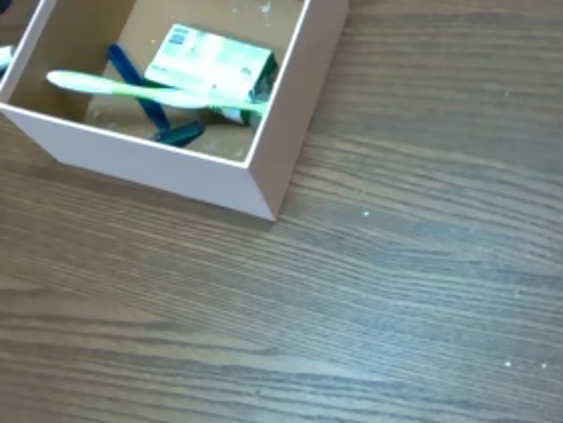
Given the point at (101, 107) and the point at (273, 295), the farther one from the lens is the point at (101, 107).
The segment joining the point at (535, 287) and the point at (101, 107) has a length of 0.351 meters.
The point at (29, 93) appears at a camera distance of 0.446 meters.
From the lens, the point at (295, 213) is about 0.470 meters away.
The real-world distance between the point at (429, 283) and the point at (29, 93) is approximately 0.305 meters.
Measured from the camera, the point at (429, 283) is 0.439 meters away.
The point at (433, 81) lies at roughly 0.488 meters from the camera.
